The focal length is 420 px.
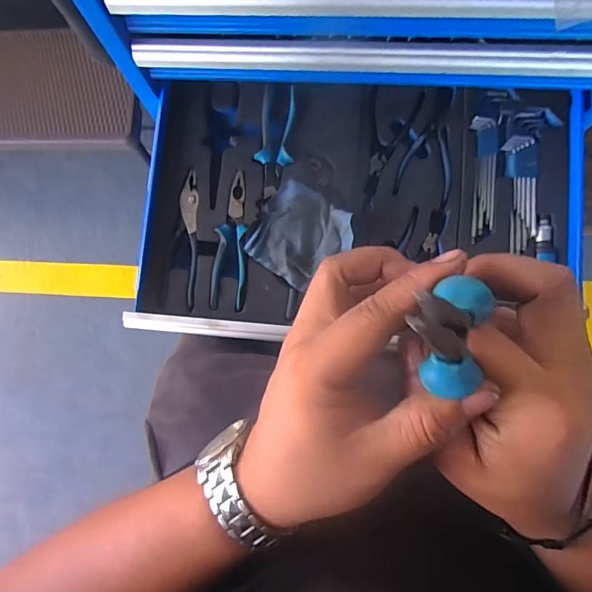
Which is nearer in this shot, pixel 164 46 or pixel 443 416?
pixel 443 416

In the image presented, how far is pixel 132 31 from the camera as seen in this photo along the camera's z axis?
0.51 metres

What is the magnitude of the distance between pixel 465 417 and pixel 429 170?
50.0 cm

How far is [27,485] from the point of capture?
54.17 inches

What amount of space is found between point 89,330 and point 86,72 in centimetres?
76.7

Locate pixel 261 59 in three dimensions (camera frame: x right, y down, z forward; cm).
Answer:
(-4.8, -32.3, 57.1)

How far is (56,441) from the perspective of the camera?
1.36 metres

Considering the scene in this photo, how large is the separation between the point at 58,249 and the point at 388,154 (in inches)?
47.14

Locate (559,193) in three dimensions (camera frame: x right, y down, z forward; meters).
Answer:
(0.355, -0.139, 0.595)

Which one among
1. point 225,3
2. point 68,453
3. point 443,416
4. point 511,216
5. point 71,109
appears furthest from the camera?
point 68,453

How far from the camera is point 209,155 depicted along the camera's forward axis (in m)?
0.62

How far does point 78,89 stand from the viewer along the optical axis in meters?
0.95

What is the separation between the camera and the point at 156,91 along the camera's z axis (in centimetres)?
60.8

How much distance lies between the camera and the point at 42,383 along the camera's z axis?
4.378 feet

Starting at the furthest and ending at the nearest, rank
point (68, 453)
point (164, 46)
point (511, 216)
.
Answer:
point (68, 453), point (511, 216), point (164, 46)

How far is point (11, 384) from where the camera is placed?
4.362 feet

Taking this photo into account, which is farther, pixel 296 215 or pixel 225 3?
pixel 296 215

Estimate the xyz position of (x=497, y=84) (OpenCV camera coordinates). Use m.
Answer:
(0.288, -0.304, 0.625)

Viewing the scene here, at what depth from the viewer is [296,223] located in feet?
1.95

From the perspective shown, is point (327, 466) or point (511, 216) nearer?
point (327, 466)

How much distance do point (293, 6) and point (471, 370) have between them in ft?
1.40

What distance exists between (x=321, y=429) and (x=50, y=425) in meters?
1.48

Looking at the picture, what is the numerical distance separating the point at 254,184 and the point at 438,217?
0.26m
